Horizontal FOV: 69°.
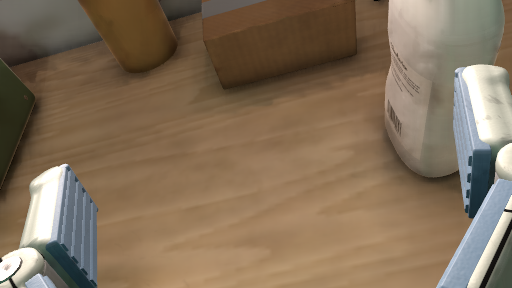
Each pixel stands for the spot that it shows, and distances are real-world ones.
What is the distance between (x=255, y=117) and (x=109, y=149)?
0.214 meters

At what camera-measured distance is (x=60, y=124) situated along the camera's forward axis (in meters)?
0.595

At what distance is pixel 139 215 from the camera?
445 millimetres

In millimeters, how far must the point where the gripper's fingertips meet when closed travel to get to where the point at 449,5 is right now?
204

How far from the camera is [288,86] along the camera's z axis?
52.5cm

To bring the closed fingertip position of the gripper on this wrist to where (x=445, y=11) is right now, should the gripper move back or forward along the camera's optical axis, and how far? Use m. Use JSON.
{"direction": "forward", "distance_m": 0.128}

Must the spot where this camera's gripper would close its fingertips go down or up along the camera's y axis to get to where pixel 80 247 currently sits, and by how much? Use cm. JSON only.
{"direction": "down", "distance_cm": 2.9}

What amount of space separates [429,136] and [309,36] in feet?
0.746

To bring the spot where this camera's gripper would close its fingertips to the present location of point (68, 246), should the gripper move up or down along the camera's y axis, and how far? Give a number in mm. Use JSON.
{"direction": "down", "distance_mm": 27}

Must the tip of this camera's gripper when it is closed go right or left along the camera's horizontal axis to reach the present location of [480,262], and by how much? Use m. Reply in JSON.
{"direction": "right", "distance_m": 0.036}

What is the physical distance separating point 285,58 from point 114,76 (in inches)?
12.24

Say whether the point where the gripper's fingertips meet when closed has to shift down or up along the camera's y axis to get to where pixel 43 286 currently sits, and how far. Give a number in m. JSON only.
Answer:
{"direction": "down", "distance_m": 0.031}

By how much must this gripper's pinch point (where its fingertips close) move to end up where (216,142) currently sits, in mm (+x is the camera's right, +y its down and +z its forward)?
(-52, -3, 363)

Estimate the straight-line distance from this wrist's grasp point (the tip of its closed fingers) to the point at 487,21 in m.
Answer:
0.215

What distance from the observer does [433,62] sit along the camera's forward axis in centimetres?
27.8

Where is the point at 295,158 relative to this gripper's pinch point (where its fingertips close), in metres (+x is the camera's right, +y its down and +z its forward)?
(0.046, 0.017, 0.316)

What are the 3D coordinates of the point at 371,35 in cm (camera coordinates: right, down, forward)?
(17.1, -16.0, 55.2)

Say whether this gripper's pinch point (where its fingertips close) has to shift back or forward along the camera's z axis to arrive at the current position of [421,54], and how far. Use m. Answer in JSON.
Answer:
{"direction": "forward", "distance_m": 0.157}

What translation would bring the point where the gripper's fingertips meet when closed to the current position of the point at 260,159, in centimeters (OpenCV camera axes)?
(0.5, 1.8, 32.8)

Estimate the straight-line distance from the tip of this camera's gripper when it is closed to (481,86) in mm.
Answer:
68
